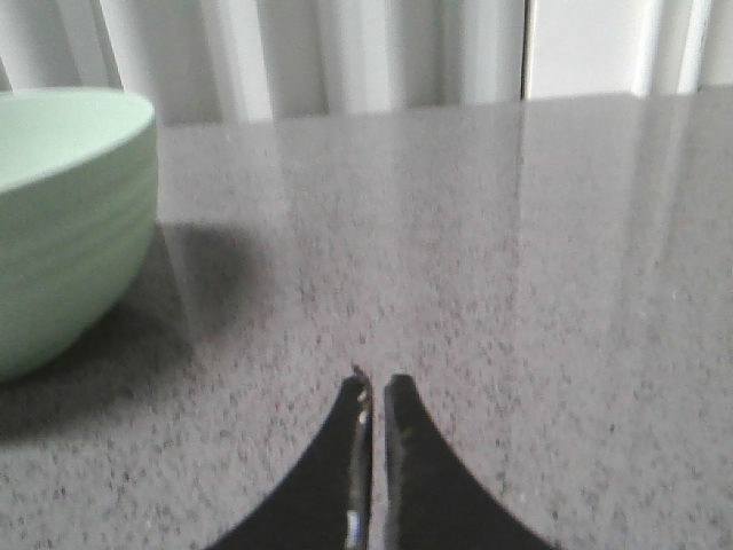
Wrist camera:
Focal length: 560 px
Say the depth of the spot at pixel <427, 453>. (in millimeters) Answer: About 83 millimeters.
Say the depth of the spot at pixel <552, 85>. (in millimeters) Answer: About 612 millimeters.
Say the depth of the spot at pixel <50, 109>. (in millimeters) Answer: About 318 millimeters.
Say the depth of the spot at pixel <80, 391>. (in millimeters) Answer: About 239 millimeters.
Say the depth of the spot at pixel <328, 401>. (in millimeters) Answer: About 222 millimeters.
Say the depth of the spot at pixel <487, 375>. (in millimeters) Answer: About 229 millimeters.
